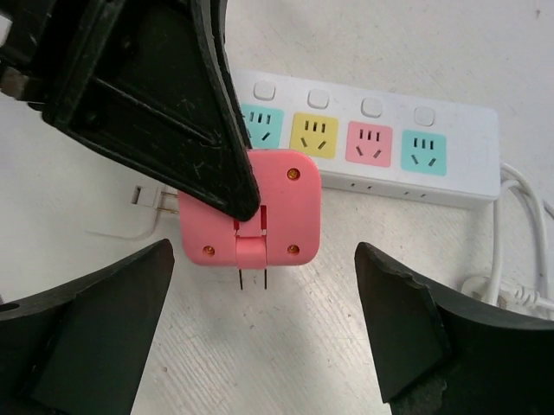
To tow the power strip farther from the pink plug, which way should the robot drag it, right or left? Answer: Right
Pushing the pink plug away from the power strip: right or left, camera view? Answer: Left
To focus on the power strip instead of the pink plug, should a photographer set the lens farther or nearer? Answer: Farther
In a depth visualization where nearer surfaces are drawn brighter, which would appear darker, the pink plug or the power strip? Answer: The power strip
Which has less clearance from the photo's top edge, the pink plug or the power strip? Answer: The power strip
